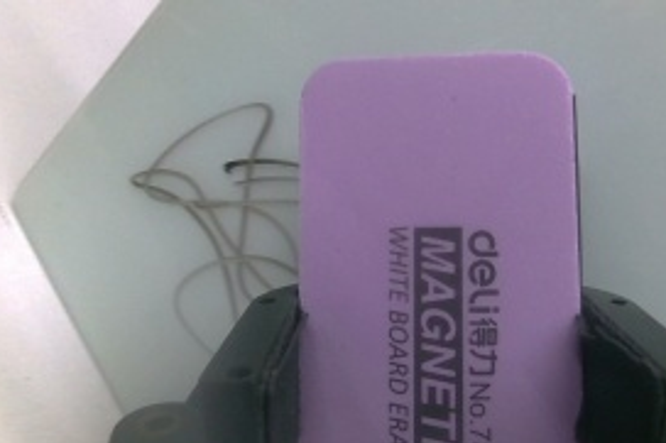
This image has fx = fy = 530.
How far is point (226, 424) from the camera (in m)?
0.066
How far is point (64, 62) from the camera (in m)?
0.259
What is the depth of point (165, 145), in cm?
16.3
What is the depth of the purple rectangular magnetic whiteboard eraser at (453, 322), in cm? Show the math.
Physical size ≈ 4.0 cm
Endpoints: (305, 327), (574, 319)
Apparent size = √((574 - 305)² + (327 - 319)²) = 269 px
Depth = focal length × physical size / apparent size = 530 × 4.0 / 269 = 7.9 cm
